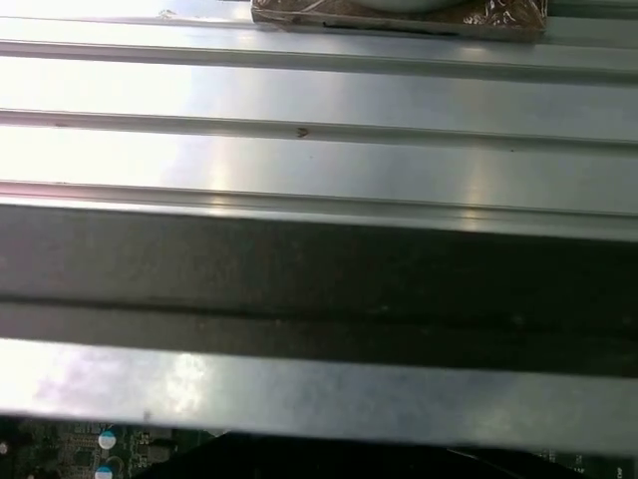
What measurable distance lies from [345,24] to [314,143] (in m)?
0.068

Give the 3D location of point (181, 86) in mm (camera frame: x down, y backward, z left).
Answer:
(-87, -218, 75)

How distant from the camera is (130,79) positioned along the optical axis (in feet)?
0.715

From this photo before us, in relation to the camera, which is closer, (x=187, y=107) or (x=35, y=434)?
(x=35, y=434)

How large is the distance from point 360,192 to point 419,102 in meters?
0.060

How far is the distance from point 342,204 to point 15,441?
0.191 metres

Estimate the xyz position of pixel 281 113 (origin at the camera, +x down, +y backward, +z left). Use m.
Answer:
(-0.072, -0.217, 0.019)

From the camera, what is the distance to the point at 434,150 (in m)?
0.216

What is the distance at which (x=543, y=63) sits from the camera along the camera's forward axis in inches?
8.56

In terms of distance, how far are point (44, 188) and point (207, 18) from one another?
13.1cm

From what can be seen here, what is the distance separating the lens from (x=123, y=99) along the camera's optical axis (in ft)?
0.711

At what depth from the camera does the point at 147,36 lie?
8.62 inches

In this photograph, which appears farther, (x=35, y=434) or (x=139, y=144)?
(x=139, y=144)

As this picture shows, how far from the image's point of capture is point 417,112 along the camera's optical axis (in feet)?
0.710

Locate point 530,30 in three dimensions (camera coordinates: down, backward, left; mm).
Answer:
(-114, -209, -115)

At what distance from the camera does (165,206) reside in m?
0.211

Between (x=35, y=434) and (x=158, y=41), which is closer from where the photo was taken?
(x=35, y=434)

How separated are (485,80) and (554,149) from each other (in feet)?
0.176

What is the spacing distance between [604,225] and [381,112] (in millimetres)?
136

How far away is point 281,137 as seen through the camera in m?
0.221

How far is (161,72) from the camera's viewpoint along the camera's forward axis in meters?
0.219
